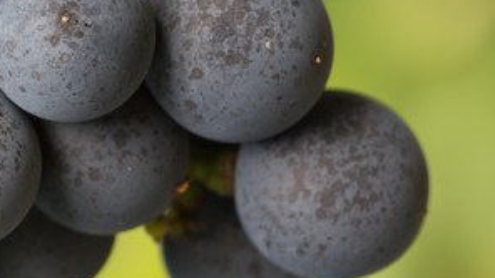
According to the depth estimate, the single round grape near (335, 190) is 7 inches from the camera.
